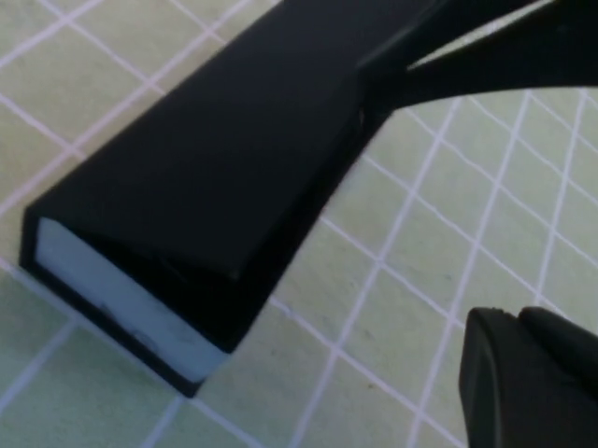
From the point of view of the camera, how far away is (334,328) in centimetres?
22.1

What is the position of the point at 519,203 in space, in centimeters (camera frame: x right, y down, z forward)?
(12.3, -1.8, 31.4)

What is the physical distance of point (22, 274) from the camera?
17.6cm

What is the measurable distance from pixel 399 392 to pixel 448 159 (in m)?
0.139

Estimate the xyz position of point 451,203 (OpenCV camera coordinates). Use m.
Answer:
(0.079, -0.017, 0.289)

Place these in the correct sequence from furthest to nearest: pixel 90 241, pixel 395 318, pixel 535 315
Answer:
1. pixel 395 318
2. pixel 90 241
3. pixel 535 315

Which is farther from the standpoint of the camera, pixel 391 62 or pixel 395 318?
pixel 395 318

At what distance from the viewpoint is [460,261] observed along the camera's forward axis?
0.890 ft

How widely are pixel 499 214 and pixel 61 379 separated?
8.99 inches

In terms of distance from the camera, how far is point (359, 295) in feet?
0.767

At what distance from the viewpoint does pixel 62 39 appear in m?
0.223

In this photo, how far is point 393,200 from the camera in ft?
0.887

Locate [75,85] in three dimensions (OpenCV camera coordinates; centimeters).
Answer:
(-8.3, -5.7, 21.6)

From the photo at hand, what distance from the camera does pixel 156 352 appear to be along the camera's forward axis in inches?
7.13

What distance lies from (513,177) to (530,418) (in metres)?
0.273

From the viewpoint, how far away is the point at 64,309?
17.7 centimetres

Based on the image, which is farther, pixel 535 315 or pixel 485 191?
pixel 485 191

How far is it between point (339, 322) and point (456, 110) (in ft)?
0.551

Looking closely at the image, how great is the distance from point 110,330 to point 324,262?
0.297ft

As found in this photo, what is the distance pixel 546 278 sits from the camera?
0.294m

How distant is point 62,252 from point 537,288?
0.742 feet

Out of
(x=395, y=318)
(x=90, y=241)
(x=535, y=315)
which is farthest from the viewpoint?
(x=395, y=318)

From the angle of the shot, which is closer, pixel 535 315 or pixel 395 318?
pixel 535 315
